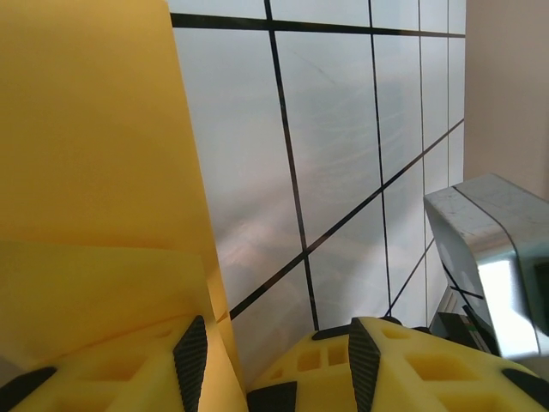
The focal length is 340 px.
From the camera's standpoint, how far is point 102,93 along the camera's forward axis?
0.080 meters

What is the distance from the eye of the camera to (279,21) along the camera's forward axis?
5.34 inches

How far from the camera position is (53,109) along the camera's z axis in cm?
7.2

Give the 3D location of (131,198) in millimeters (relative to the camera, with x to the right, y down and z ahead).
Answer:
(-36, -2, 86)

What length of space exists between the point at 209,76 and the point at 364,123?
12.2 centimetres

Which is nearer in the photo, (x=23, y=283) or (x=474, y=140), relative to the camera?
(x=23, y=283)

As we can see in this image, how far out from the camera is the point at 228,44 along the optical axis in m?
0.116

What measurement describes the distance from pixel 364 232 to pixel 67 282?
178mm

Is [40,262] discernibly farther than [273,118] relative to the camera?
No

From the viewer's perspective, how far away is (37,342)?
0.070 meters

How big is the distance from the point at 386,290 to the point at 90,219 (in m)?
0.230

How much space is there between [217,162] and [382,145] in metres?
0.148

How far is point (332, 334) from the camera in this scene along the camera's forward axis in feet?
0.506

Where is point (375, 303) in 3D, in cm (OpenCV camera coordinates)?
(7.3, 6.8, 24.3)

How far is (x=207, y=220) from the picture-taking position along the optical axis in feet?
0.358

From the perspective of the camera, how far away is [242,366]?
0.441 ft

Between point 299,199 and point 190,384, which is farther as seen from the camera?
point 299,199

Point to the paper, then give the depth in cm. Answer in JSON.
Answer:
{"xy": [94, 154], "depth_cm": 7.9}

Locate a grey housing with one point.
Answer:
[489, 257]
